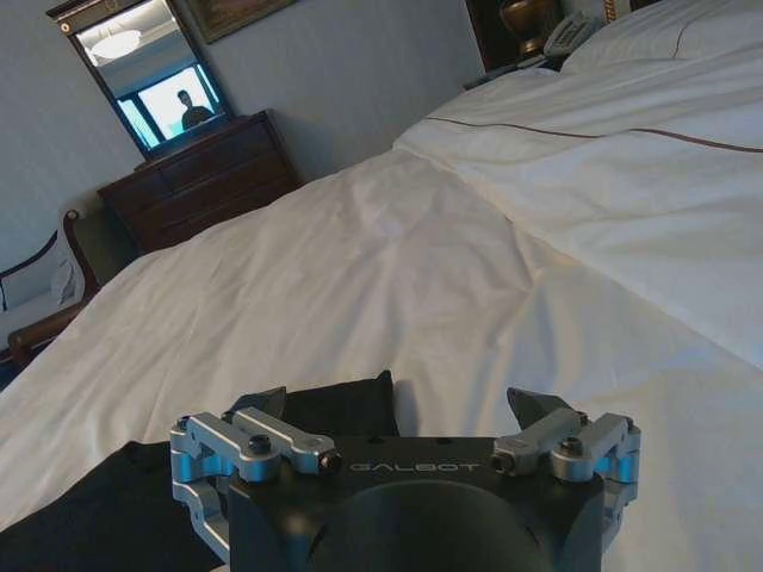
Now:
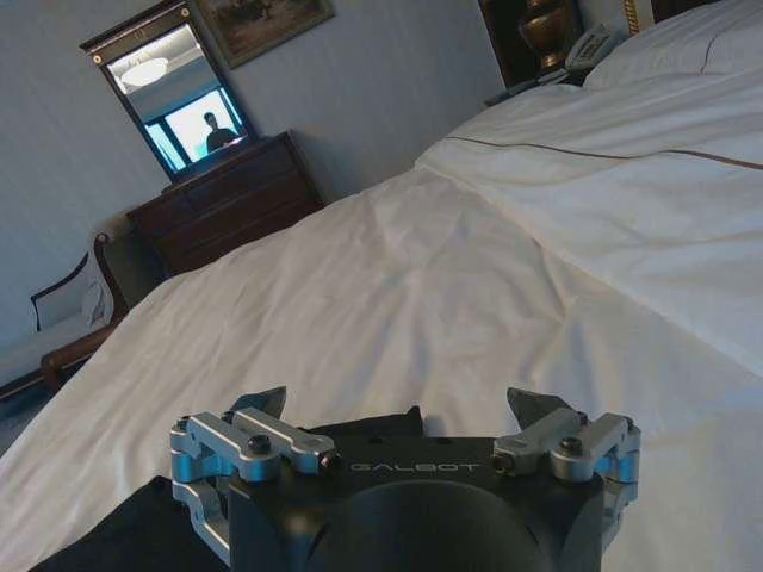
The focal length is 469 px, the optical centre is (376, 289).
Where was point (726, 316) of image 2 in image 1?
[679, 282]
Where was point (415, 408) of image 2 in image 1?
[386, 372]
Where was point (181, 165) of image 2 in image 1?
[155, 142]
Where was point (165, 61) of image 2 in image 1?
[138, 33]
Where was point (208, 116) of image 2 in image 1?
[182, 94]
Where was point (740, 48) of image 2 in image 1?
[709, 37]
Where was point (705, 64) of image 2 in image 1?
[676, 50]
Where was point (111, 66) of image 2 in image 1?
[80, 36]
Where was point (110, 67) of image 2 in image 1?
[79, 37]
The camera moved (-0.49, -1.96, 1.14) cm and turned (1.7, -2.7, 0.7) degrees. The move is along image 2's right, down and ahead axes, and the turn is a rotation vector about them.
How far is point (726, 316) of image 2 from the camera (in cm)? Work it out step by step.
Same point in image 1: (679, 282)
Lens distortion: small
Corrected for the turn = (679, 282) rotated by (-1.7, 2.7, -0.7) degrees = (711, 292)
Parallax in y = 292 - 316 = -24 px
Pixels from centre = 292 - 289 = 3 px
Depth = (focal length * move down - pixels from centre * move ahead) / parallax = (469 * (-1.96) - 3 * 1.14) / (-24) = (-919.24 - 3.42) / (-24) = -922.66 / (-24) = 38.4 cm
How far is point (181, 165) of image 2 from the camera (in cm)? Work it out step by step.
Same point in image 1: (155, 142)
Lens distortion: small
Corrected for the turn = (155, 142) rotated by (-1.7, 2.7, -0.7) degrees = (182, 162)
Parallax in y = 162 - 165 = -3 px, too small to triangulate
Depth by eye ~ 334.5 cm
